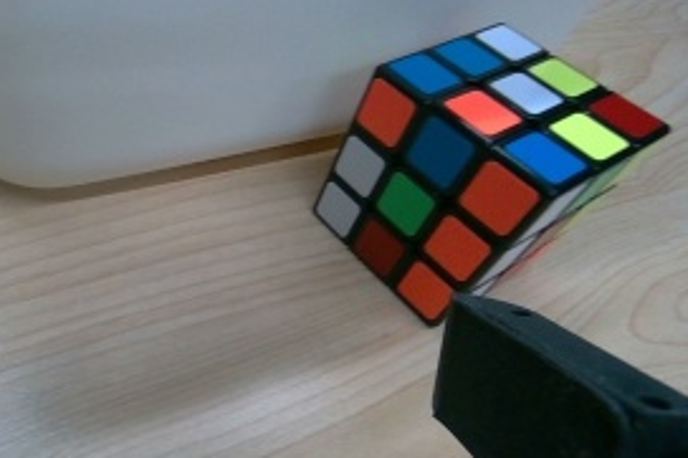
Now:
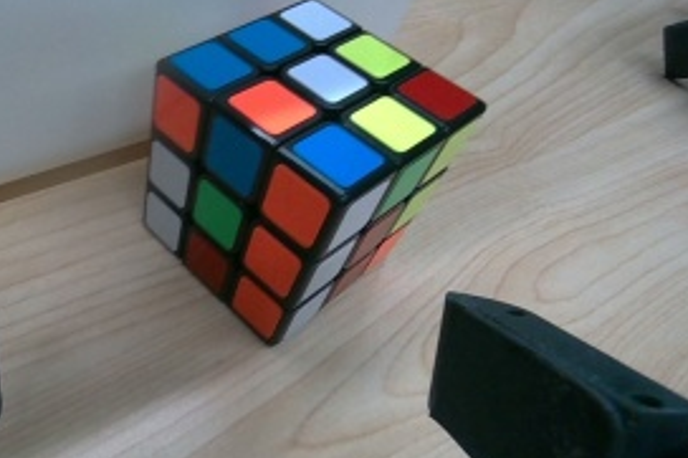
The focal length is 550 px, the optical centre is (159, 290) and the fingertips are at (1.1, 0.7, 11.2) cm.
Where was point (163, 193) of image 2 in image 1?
[346, 183]
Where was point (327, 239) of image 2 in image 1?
[525, 228]
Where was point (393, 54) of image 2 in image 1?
[582, 78]
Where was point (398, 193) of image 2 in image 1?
[581, 199]
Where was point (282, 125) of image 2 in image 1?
[495, 128]
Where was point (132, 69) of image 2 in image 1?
[336, 73]
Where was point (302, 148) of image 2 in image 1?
[513, 148]
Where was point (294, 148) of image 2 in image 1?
[506, 147]
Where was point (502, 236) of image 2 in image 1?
[641, 258]
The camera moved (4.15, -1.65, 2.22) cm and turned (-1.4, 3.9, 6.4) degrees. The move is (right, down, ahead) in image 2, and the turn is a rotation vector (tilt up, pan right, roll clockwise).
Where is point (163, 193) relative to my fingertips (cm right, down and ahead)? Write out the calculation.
Same point in image 1: (346, 183)
Lens distortion: small
With the camera's turn undone = (346, 183) rotated by (1.4, -3.9, -6.4) degrees = (293, 153)
Parallax in x = 293 - 163 = 130 px
Pixels from centre = 293 - 159 = 134 px
Depth = (focal length · move right - pixels from centre · move ahead) / parallax = (550 · 4.15 - 134 · 2.22) / 130 = (2282.5 - 297.48) / 130 = 1985.02 / 130 = 15.3 cm
Right of the camera = (x - centre x) · depth / focal length = (163 - 159) · 15.3 / 550 = 0.1 cm
Down from the camera = (y - centre y) · depth / focal length = (193 - 290) · 15.3 / 550 = -2.7 cm
Offset = (right, down, depth) - fingertips = (0.1, -2.7, 15.3) - (1.1, 0.7, 11.2) = (-1.0, -3.4, 4.1) cm
Between the fingers? no
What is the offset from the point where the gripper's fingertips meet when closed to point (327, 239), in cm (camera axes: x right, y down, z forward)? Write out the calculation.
Same point in image 1: (525, 228)
Lens distortion: small
With the camera's turn undone = (525, 228) rotated by (1.4, -3.9, -6.4) degrees = (465, 180)
Parallax in x = 465 - 327 = 138 px
Pixels from centre = 465 - 159 = 306 px
Depth = (focal length · move right - pixels from centre · move ahead) / parallax = (550 · 4.15 - 306 · 2.22) / 138 = (2282.5 - 679.32) / 138 = 1603.18 / 138 = 11.6 cm
Right of the camera = (x - centre x) · depth / focal length = (327 - 159) · 11.6 / 550 = 3.5 cm
Down from the camera = (y - centre y) · depth / focal length = (239 - 290) · 11.6 / 550 = -1.1 cm
Offset = (right, down, depth) - fingertips = (3.5, -1.1, 11.6) - (1.1, 0.7, 11.2) = (2.4, -1.8, 0.4) cm
Between the fingers? maybe
